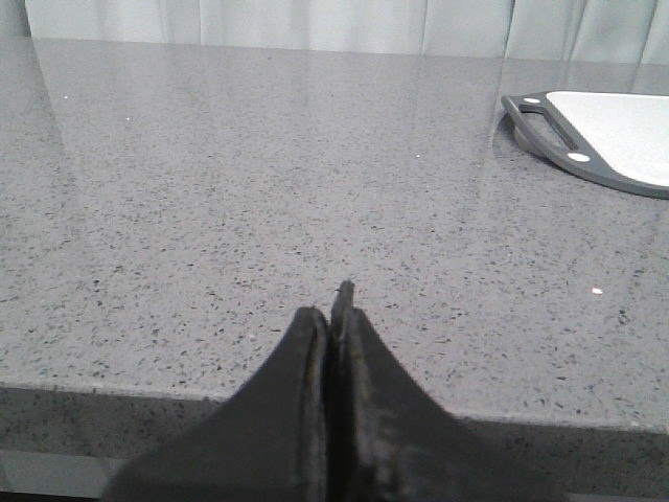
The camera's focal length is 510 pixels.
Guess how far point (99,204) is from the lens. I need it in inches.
Relative to the camera, point (99,204) sits at a depth of 12.4 inches.

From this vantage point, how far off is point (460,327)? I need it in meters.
In this image, the depth of point (460,327) is roughly 0.221 meters.

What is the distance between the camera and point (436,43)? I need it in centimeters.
From the lens, point (436,43) is about 72.5 centimeters away.

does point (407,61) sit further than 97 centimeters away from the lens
no

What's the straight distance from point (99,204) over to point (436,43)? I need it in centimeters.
The straight-line distance between point (99,204) and point (436,43) is 55.7 centimeters.

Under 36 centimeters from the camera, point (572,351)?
yes

